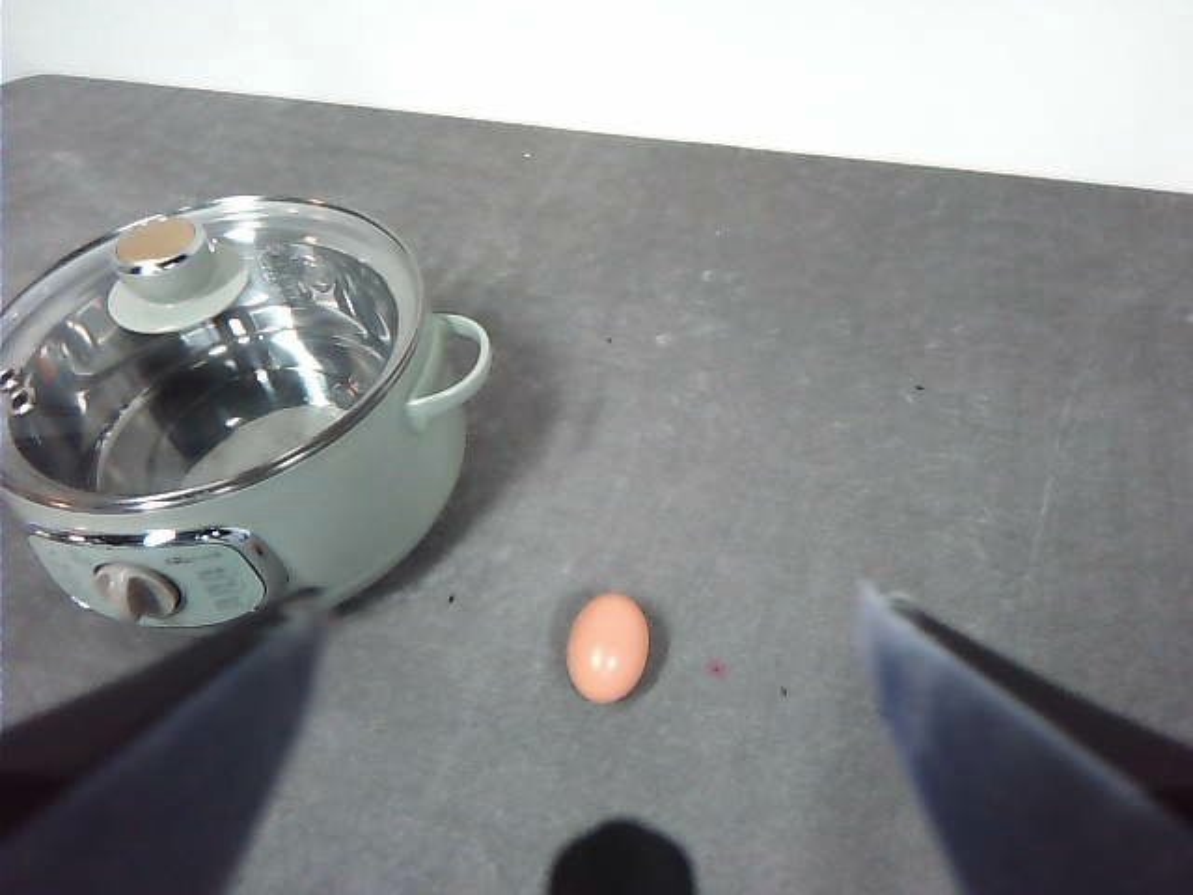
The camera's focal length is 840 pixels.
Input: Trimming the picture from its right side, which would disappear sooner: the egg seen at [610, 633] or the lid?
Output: the egg
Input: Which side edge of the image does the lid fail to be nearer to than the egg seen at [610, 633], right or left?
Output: right
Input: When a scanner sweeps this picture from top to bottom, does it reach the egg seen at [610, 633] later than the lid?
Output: yes
